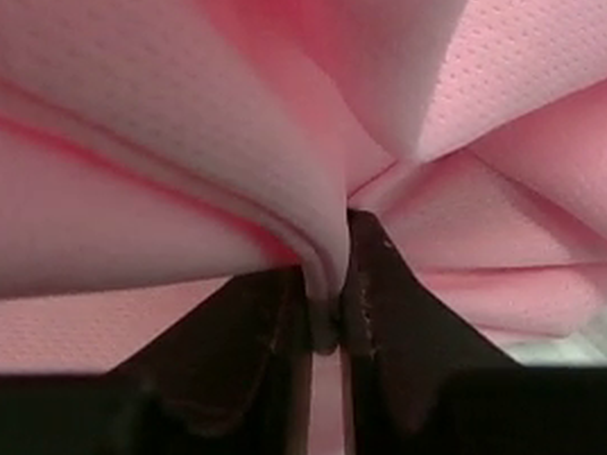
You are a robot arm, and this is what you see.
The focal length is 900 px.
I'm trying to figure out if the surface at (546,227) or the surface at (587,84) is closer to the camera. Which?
the surface at (587,84)
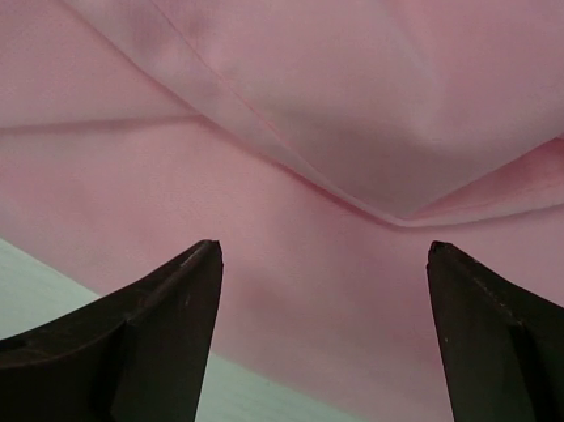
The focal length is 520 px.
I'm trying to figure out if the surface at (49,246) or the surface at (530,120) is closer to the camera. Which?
the surface at (530,120)
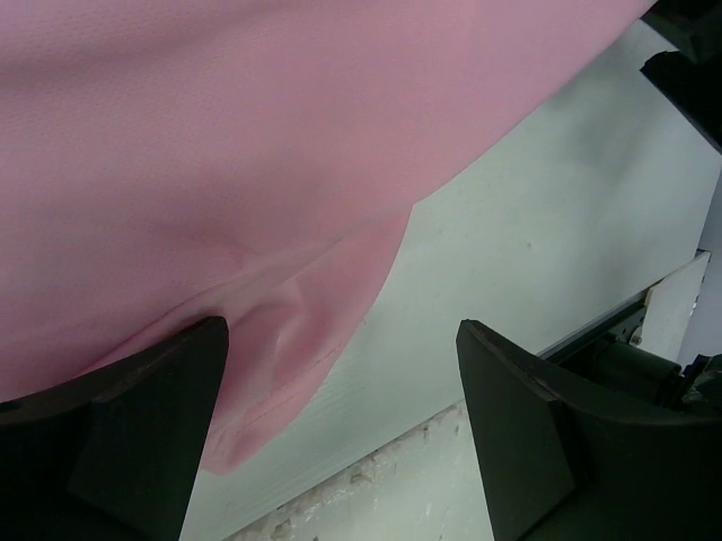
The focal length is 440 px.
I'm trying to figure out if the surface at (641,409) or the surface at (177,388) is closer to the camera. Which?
the surface at (641,409)
